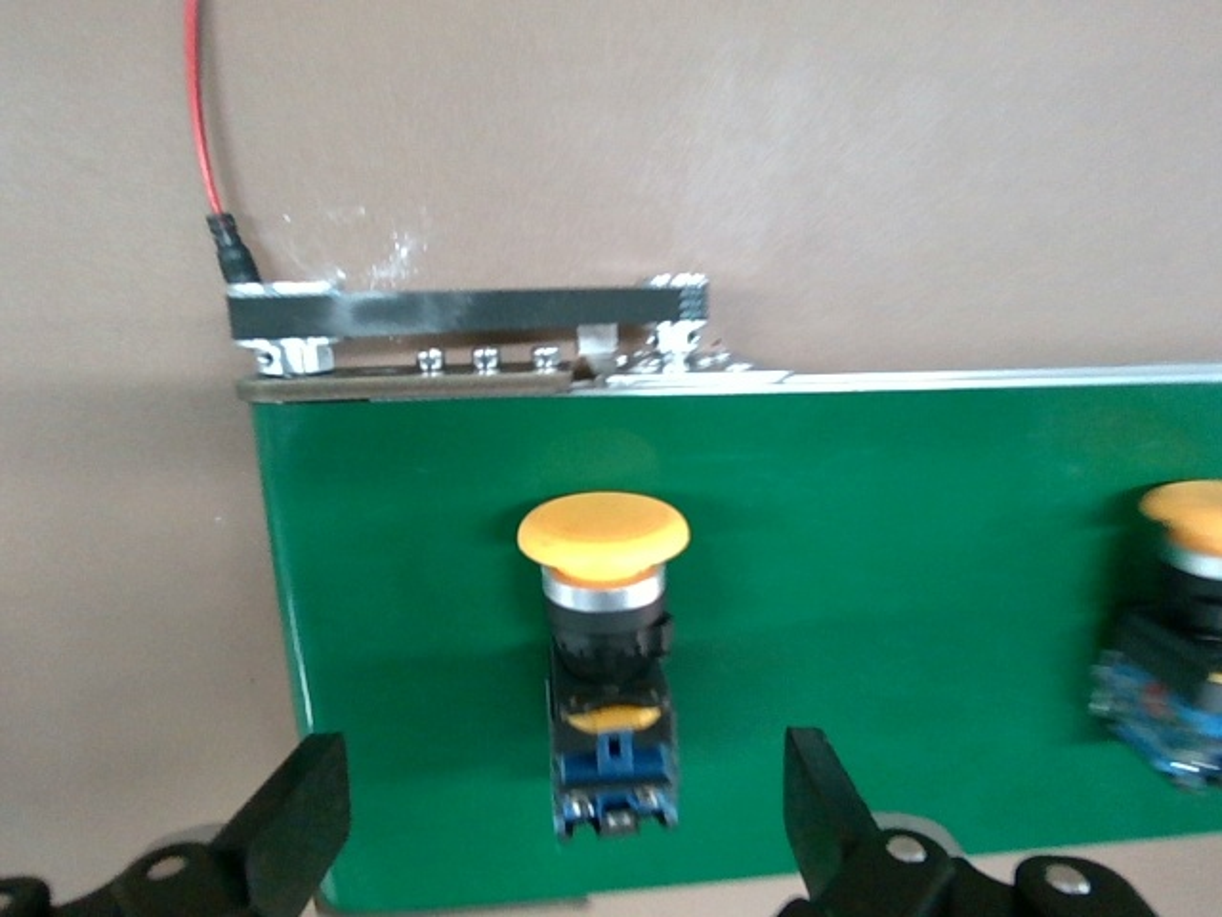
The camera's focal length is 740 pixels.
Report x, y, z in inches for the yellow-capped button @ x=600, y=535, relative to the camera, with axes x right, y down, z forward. -0.1, 0.6, 6.7
